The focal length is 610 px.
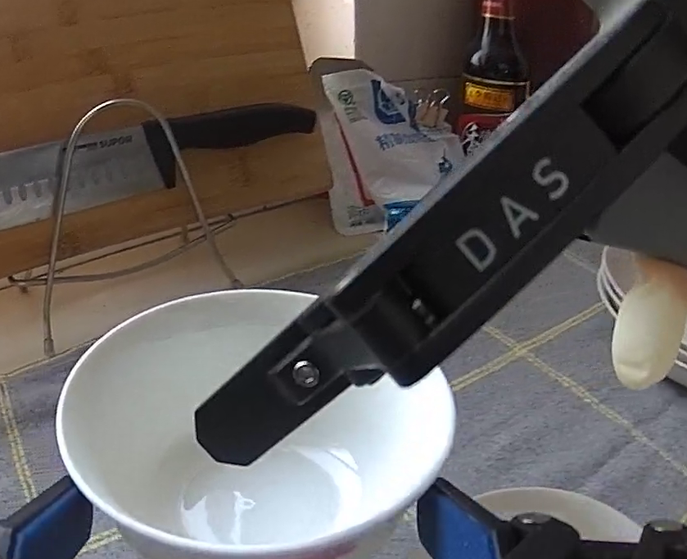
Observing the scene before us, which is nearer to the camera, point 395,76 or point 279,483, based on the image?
point 279,483

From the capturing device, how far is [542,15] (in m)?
0.55

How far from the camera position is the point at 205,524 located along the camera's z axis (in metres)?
0.15

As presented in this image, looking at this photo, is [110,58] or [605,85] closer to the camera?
[605,85]

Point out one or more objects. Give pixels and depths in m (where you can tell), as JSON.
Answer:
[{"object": "grey cloth", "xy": [592, 413], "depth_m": 0.330}, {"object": "plate", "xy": [599, 516]}]

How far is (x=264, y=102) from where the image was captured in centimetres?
44.0

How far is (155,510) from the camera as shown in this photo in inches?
5.65

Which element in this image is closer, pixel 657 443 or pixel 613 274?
pixel 657 443

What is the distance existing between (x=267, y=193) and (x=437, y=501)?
1.153 feet

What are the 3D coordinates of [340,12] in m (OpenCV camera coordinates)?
(0.003, -0.259, 0.557)

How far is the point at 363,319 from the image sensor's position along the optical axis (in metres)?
0.10

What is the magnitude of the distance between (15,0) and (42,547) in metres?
0.37

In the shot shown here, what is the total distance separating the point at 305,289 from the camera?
43.5 centimetres

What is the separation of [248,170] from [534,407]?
253mm

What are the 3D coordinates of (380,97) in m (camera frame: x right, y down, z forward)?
(0.035, -0.160, 0.524)

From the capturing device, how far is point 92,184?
36.5cm

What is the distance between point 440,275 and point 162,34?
0.37 metres

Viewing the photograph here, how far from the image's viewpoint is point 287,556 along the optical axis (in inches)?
4.00
